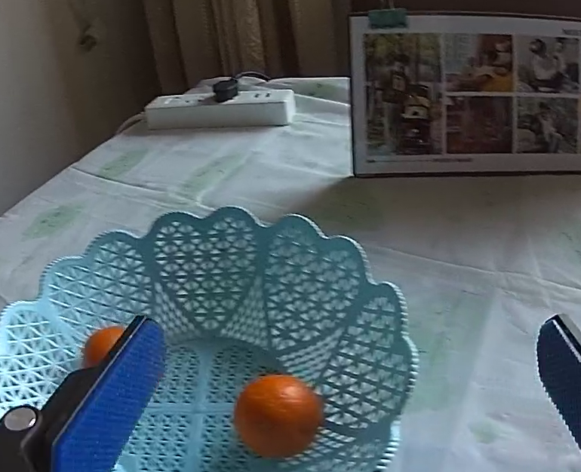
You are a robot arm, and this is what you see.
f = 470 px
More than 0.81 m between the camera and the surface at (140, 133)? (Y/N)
N.
